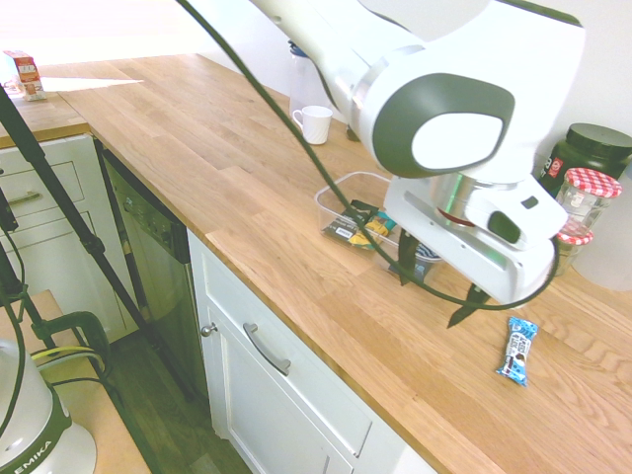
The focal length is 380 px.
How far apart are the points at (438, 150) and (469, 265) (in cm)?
17.7
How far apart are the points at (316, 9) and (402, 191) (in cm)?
22.2
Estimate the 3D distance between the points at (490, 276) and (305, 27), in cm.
29.6
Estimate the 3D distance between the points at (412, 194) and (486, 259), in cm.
11.2
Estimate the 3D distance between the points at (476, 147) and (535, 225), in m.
0.105
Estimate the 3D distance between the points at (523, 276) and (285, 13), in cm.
31.1
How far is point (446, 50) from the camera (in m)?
0.280
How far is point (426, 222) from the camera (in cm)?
44.7
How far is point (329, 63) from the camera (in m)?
0.352
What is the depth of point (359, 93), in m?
0.314
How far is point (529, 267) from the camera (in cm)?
35.0
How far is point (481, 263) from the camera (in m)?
0.401
